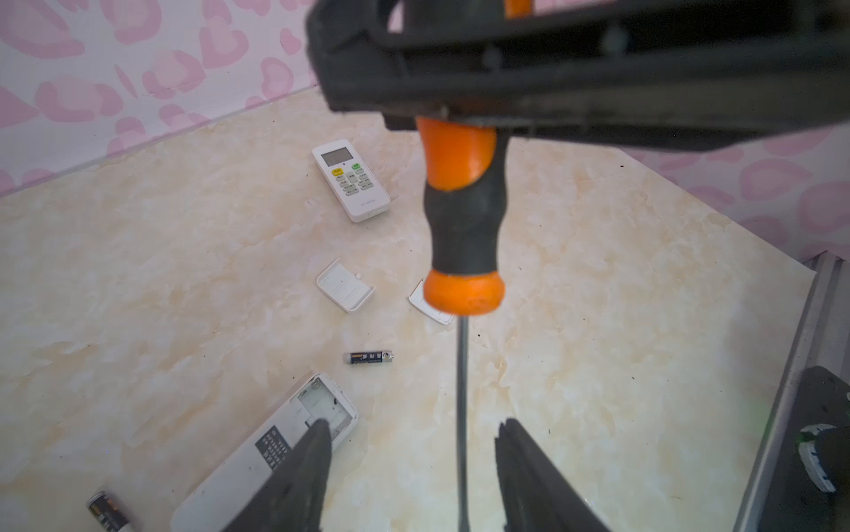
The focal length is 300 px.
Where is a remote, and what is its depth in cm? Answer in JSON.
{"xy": [352, 181], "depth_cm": 37.8}
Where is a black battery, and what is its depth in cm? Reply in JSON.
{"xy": [102, 505], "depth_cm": 20.9}
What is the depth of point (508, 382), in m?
0.284
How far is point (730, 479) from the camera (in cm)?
25.9
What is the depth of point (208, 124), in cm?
43.8
